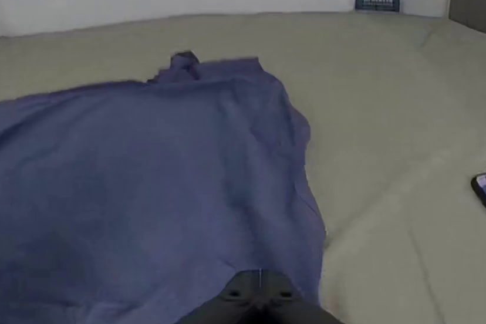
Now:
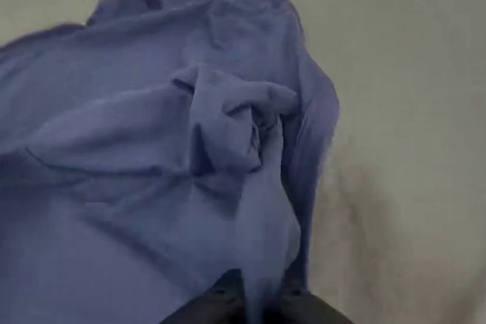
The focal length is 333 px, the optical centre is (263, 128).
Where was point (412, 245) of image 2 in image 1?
[345, 182]
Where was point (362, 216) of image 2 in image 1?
[322, 172]
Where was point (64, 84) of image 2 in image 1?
[150, 116]
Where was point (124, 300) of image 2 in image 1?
[216, 207]
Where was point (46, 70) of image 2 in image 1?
[132, 108]
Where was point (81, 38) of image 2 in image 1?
[153, 91]
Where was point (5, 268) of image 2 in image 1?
[135, 204]
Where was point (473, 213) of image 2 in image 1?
[374, 171]
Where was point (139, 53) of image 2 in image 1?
[197, 103]
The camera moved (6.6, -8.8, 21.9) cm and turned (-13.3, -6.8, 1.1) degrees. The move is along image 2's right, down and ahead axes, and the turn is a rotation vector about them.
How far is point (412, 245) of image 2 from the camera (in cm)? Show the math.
Same point in image 1: (345, 182)
Lens distortion: too large to triangulate
Depth ≈ 15.6 cm
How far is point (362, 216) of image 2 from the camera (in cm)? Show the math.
Same point in image 1: (322, 172)
Lens distortion: too large to triangulate
Depth ≈ 17.2 cm
